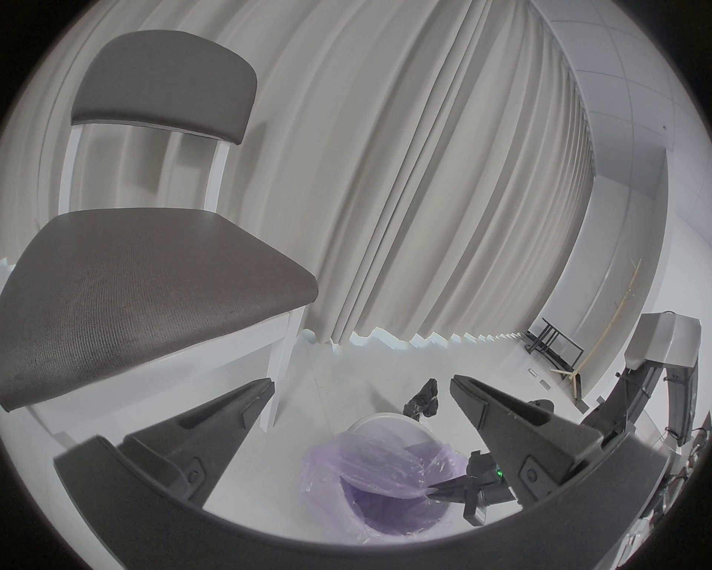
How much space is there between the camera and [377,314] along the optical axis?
2.828ft

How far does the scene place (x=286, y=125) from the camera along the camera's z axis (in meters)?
0.380

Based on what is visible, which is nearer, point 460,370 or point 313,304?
point 313,304

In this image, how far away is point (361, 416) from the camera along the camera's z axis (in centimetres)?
54.8

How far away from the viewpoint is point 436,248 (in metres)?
0.824

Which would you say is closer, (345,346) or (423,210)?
(423,210)

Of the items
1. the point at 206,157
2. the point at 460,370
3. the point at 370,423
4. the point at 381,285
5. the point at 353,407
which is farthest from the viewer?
the point at 460,370

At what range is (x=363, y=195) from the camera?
1.921ft

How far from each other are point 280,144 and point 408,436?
2.438 feet

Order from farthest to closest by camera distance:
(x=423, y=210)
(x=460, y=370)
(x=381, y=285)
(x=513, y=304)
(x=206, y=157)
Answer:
(x=513, y=304) > (x=460, y=370) > (x=381, y=285) > (x=423, y=210) > (x=206, y=157)

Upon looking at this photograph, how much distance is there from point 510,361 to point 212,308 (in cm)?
202.7

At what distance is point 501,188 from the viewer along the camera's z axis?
2.485 feet

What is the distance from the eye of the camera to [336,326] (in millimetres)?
752

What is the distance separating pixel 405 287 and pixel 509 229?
0.733 metres

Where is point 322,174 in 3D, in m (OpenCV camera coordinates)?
(-0.098, -0.323, 0.502)

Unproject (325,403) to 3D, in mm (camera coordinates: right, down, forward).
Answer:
(-98, 368, 544)

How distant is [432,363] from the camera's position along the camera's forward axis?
959 millimetres

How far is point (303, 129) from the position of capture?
41.6 cm

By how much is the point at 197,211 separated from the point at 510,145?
1.198m

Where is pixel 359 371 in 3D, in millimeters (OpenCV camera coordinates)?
(10, 340, 728)

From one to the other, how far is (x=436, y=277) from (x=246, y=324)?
0.846m

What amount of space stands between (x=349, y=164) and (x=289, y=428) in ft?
2.455

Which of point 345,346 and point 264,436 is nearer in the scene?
point 264,436
